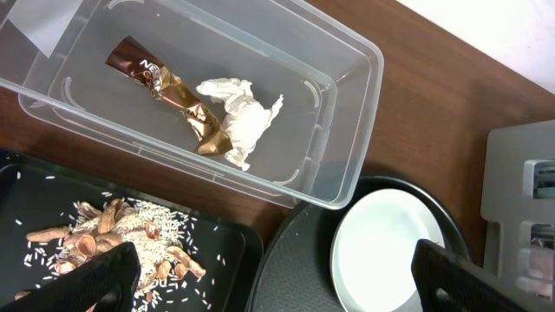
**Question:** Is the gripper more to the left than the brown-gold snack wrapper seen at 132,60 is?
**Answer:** no

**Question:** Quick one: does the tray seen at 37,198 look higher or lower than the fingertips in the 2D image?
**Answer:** In the 2D image, the tray seen at 37,198 appears higher than the fingertips.

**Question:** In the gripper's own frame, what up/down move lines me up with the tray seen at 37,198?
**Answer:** For the arm to point straight at the tray seen at 37,198, its up/down shift in the tool frame is 8.0 cm down.

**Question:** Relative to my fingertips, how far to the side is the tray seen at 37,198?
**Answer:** From here, 22.9 cm to the left.

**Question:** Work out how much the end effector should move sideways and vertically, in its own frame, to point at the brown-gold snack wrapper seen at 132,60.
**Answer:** You'd move 14.3 cm to the left and 3.6 cm up.

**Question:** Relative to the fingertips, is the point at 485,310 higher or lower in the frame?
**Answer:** In the frame, the point at 485,310 appears lower than the fingertips.

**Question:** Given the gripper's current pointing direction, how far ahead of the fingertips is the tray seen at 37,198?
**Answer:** About 15.0 cm, forward only.

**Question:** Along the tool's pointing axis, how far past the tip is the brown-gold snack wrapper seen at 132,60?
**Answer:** Looks like 21.8 cm.

